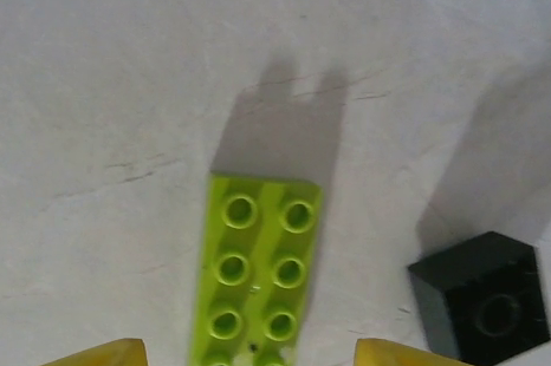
1. Of the two ends of the x-interval covering the small black brick seen at column 483, row 298 and the long lime green brick seen at column 257, row 280, which, right or left, is set by the small black brick seen at column 483, row 298?
right
2. Which one, the small black brick seen at column 483, row 298 or the long lime green brick seen at column 257, row 280, is not the leftmost of the two?
the small black brick
